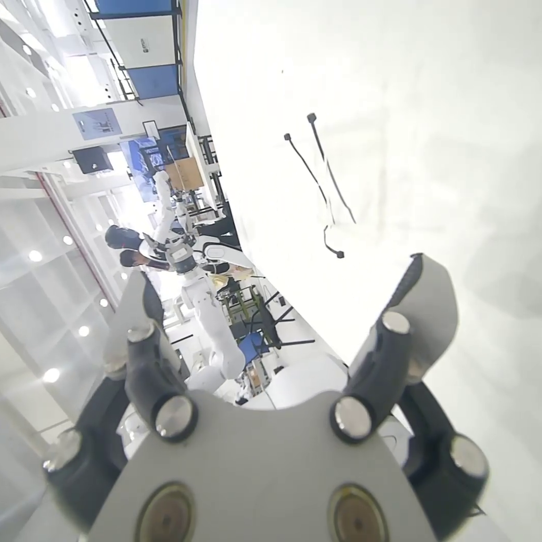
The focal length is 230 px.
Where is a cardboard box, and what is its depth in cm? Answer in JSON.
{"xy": [185, 170], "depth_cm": 176.9}
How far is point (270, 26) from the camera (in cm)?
23.2
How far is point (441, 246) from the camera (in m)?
0.142
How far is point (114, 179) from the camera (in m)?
4.745
